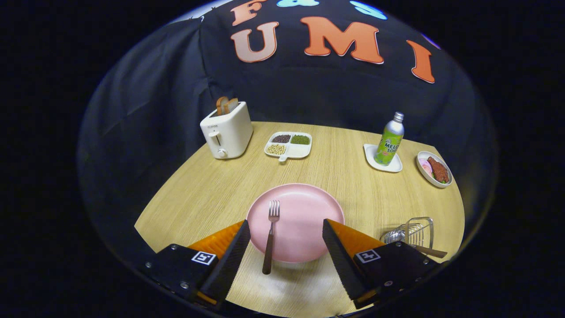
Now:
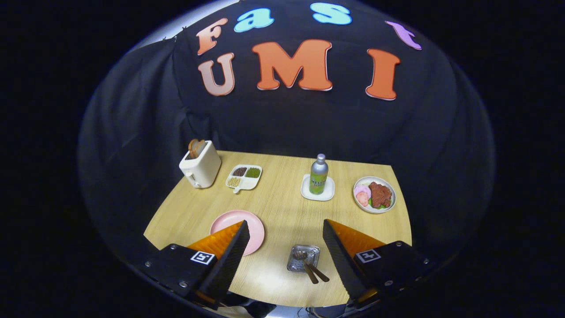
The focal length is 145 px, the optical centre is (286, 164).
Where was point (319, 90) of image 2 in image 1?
[372, 62]
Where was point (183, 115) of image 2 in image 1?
[205, 85]
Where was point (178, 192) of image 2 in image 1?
[191, 167]
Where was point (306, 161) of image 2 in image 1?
[358, 132]
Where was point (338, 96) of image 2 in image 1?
[388, 72]
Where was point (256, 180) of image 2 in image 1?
[307, 147]
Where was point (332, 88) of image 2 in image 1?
[383, 63]
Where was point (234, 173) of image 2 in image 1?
[274, 140]
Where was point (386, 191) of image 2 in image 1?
[442, 166]
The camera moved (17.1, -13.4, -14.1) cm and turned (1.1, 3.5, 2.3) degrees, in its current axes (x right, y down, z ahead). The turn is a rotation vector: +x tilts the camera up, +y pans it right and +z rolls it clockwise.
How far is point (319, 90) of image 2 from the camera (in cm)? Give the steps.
In image 1: (372, 62)
Lens distortion: too large to triangulate
Depth by eye ≈ 54.3 cm
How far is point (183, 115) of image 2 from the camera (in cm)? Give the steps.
In image 1: (205, 85)
Lens distortion: too large to triangulate
Depth by eye ≈ 80.8 cm
